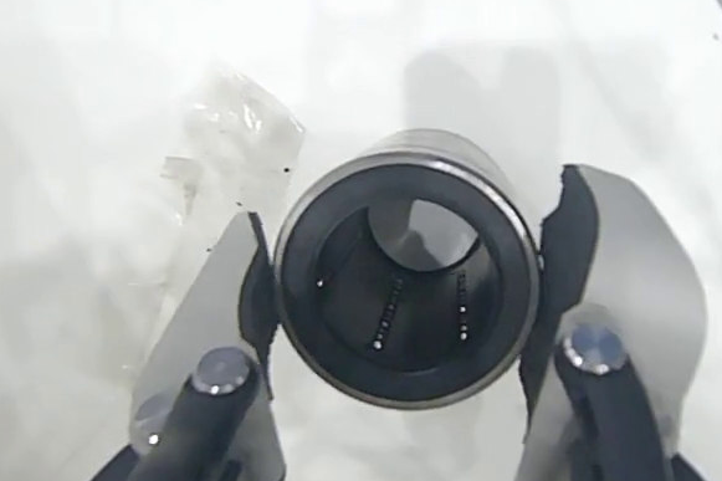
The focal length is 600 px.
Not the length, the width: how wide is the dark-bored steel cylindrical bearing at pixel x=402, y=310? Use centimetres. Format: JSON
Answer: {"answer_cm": 4.8}
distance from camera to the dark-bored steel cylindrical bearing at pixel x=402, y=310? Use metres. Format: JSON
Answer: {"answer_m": 0.128}
